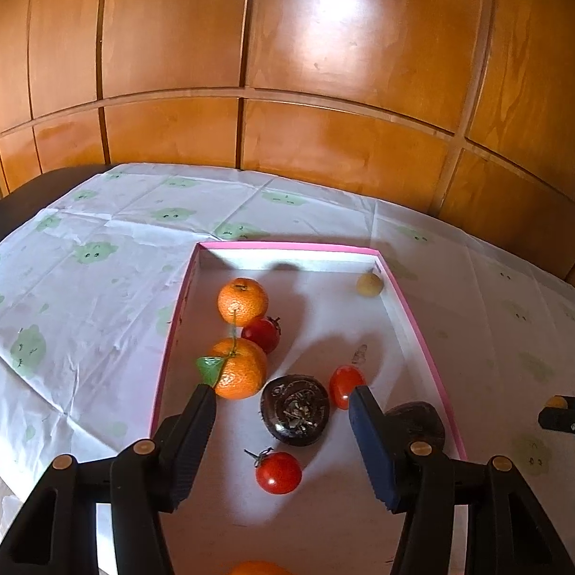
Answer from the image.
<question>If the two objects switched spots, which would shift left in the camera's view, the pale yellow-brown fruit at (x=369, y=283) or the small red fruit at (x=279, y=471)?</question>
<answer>the pale yellow-brown fruit</answer>
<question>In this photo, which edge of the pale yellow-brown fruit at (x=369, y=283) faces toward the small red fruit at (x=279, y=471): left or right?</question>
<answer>left</answer>
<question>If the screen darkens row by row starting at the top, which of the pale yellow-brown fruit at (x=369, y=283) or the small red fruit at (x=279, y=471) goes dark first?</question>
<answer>the pale yellow-brown fruit</answer>
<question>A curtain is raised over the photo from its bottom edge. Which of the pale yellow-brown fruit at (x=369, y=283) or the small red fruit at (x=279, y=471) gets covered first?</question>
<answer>the small red fruit</answer>
